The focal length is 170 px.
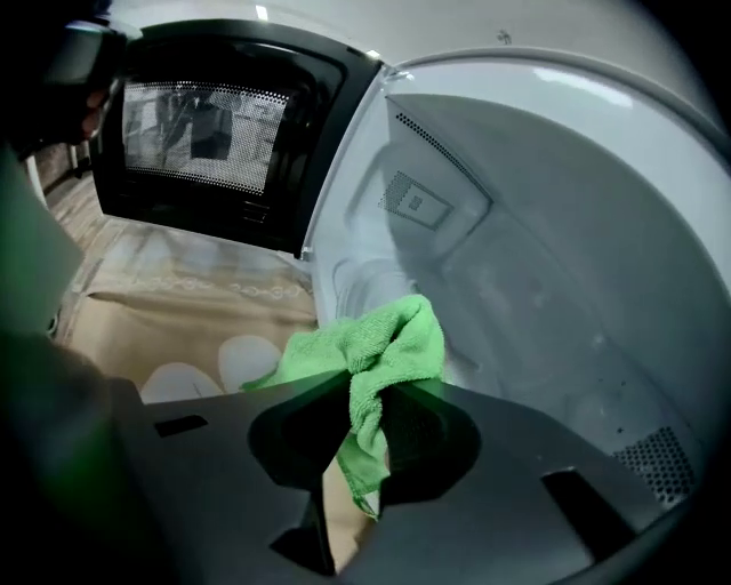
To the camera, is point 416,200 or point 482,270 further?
point 482,270

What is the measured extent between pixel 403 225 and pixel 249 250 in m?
0.229

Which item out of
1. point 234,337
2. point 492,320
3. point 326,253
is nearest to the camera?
point 234,337

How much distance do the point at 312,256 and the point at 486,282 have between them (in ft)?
0.961

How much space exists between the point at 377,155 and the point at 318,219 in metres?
0.099

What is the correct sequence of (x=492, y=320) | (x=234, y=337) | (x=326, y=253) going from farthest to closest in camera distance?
1. (x=492, y=320)
2. (x=326, y=253)
3. (x=234, y=337)

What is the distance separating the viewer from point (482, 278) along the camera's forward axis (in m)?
0.280

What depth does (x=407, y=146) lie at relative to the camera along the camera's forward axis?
146 millimetres

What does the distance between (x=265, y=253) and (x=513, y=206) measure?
36.3 centimetres

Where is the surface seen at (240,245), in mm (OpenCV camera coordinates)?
(-167, -58, 194)

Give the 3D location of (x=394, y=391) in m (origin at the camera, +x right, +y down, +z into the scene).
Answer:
(0.014, 0.054, 0.082)

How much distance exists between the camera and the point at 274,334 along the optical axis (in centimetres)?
16.2

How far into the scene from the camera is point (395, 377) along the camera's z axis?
0.283ft

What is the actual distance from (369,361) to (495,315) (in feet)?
0.902

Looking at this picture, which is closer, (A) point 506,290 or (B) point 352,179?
(B) point 352,179

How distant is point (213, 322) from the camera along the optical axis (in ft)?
0.436

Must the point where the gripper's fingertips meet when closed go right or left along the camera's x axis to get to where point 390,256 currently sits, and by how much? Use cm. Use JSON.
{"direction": "right", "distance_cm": 4.4}

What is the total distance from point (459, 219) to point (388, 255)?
14.3 cm

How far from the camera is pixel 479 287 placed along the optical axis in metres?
0.284

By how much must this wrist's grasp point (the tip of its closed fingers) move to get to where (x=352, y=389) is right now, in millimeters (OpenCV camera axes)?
(-2, 5, -15)

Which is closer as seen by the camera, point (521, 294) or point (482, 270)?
point (521, 294)

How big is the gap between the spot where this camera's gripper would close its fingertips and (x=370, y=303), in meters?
0.103

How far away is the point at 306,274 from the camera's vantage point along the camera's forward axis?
0.725 ft

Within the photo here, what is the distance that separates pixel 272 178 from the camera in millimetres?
155

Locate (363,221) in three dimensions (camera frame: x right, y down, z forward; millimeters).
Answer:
(-5, -95, 232)

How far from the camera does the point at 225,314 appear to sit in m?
0.144
